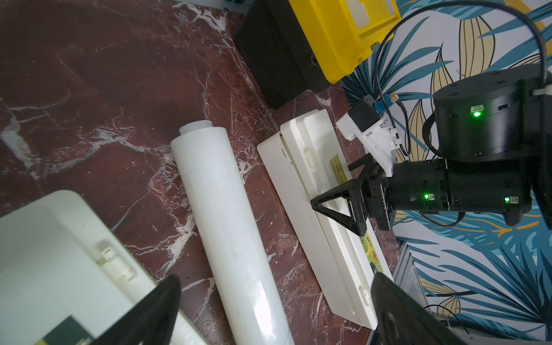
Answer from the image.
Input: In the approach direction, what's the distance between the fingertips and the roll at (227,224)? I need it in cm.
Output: 10.7 cm.
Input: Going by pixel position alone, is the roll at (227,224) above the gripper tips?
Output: Yes.
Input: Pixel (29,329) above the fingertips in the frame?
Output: No.
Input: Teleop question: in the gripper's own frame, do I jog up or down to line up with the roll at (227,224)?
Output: Down.
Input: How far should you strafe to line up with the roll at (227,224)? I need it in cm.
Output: 5.3 cm left.
